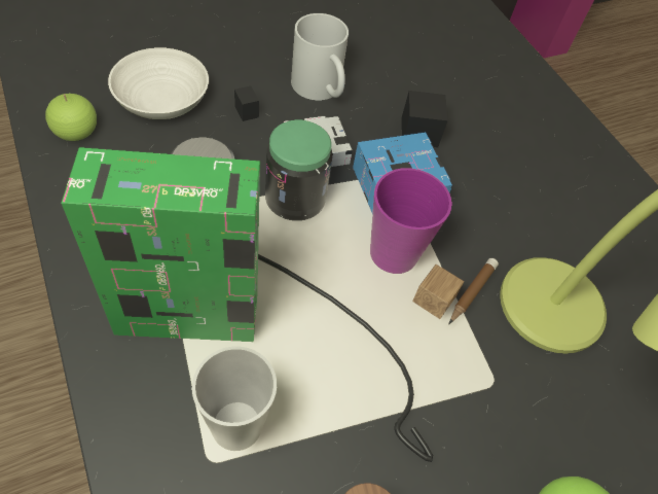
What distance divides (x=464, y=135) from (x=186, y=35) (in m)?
0.469

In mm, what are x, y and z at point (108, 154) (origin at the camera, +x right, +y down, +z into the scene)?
(-187, -78, 521)

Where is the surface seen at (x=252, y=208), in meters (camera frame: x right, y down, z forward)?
(-0.063, -0.032, 0.505)

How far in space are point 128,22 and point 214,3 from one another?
148 millimetres

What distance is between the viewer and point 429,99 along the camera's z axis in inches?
34.69

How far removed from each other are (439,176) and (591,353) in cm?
28.4

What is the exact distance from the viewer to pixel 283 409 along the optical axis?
654 millimetres

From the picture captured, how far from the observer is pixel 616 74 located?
2.302 m

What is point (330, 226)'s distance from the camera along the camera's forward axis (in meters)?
0.798

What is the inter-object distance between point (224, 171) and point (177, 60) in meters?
0.461

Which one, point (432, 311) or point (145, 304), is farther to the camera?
point (432, 311)

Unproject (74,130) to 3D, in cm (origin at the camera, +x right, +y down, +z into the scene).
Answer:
(-33.2, -15.2, 80.2)

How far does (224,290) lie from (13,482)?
0.997 meters

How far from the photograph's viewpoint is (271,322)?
2.331ft

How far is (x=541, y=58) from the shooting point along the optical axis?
3.453 feet

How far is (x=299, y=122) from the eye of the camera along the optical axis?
2.438 ft

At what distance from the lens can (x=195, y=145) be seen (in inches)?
31.84

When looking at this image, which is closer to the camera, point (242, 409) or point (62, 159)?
point (242, 409)

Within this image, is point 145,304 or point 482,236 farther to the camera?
point 482,236

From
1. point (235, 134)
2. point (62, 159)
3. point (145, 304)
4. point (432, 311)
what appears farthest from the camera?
point (235, 134)

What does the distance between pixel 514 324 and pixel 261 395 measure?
31.8 centimetres

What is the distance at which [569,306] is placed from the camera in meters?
0.748

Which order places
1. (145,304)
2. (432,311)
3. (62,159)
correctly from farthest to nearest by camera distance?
(62,159), (432,311), (145,304)
